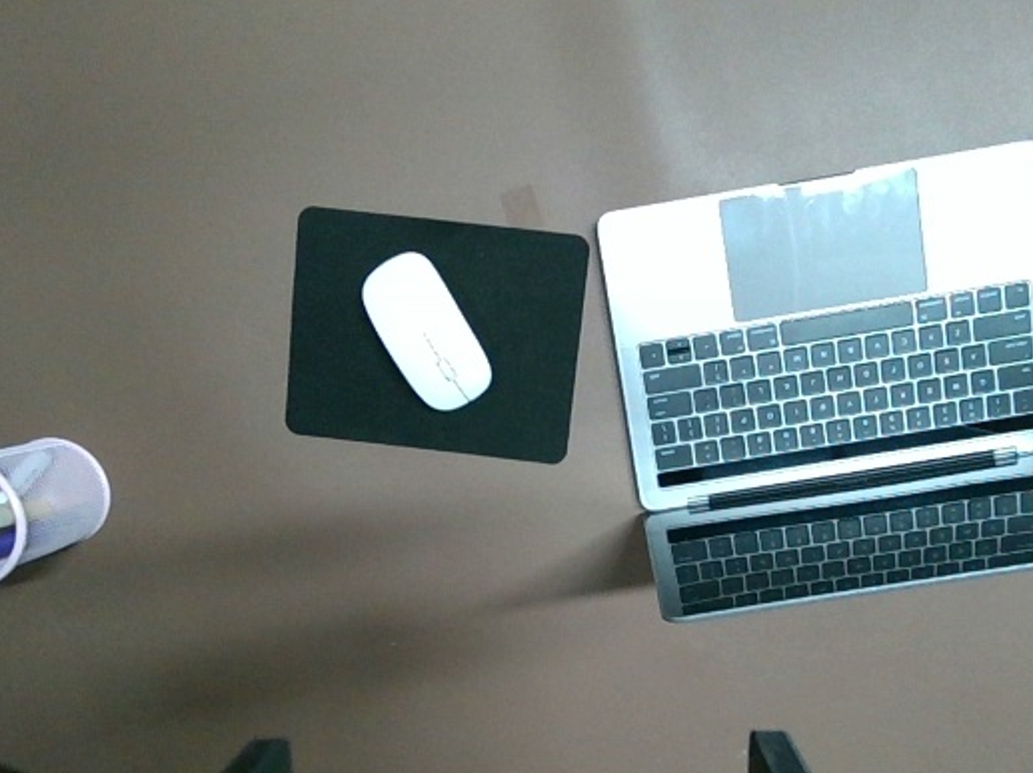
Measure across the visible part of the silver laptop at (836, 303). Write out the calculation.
Real size ≈ 20.9 cm
Edges: (816, 180), (866, 480)
Apparent size = √((866 - 816)² + (480 - 180)²) = 304 px
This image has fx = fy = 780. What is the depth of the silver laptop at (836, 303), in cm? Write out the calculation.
Depth = focal length · real size / apparent size = 780 · 20.9 / 304 = 53.6 cm
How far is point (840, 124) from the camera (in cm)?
51.9
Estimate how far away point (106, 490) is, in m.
0.57
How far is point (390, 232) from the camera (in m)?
0.54
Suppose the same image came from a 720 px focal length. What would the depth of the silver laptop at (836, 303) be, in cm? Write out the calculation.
Depth = focal length · real size / apparent size = 720 · 20.9 / 304 = 49.5 cm
